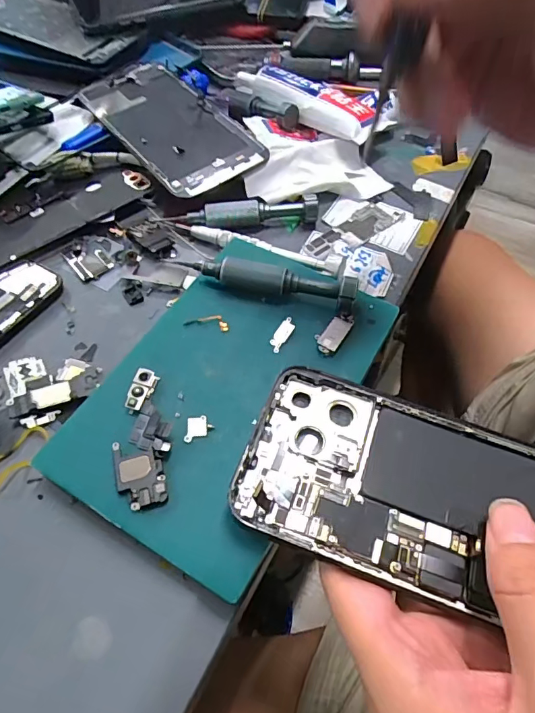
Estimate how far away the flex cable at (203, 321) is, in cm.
24.4
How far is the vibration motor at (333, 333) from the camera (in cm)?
23.9
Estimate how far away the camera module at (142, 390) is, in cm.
21.9
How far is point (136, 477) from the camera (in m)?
0.20
